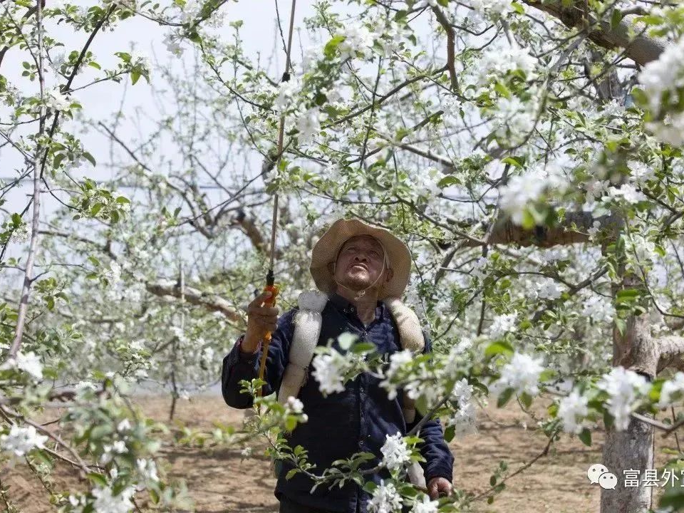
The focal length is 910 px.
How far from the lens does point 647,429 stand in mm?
4171

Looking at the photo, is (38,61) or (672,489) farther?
(38,61)

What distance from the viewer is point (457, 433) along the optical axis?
2.54m

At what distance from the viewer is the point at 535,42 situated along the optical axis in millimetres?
4416

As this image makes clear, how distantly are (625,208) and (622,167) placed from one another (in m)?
0.26

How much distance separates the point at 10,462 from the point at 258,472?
20.0 feet

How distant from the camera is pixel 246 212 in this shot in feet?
24.5

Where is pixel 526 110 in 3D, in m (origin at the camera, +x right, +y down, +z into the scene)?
(0.40, -0.32, 1.97)

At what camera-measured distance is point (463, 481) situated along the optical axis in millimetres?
7123

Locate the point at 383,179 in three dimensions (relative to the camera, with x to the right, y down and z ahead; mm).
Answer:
(122, -227, 2662)

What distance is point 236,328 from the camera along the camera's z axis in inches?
242

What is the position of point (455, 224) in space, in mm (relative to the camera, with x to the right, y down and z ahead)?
(490, -137, 3907)

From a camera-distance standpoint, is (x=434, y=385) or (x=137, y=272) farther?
(x=137, y=272)

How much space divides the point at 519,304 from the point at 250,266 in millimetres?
4585

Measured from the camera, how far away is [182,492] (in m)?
1.91

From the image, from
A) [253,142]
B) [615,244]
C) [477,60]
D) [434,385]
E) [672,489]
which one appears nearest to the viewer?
[672,489]

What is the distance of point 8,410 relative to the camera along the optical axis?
2.39 metres

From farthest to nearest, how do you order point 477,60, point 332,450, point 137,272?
point 137,272 > point 477,60 > point 332,450

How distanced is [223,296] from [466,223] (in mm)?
3655

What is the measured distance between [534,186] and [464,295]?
4.47ft

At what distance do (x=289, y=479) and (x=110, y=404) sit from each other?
132cm

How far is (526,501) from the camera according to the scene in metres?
6.51
